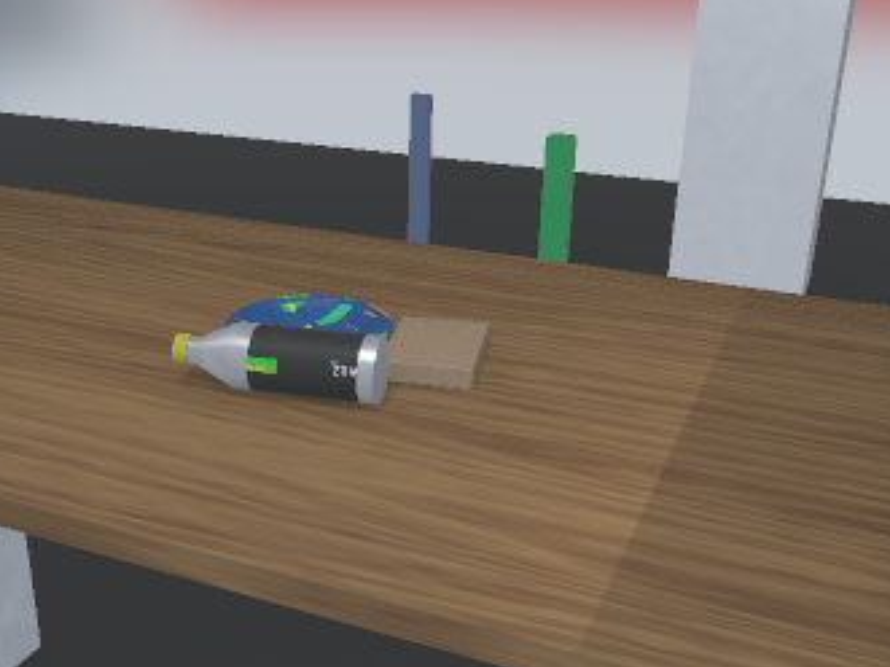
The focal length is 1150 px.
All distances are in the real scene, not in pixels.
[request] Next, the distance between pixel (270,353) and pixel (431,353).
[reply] 6.5 inches
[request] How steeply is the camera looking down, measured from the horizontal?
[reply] 22 degrees
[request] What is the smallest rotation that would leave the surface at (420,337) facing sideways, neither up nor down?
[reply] 90 degrees
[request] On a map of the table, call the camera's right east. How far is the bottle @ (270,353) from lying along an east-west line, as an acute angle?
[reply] 11 degrees
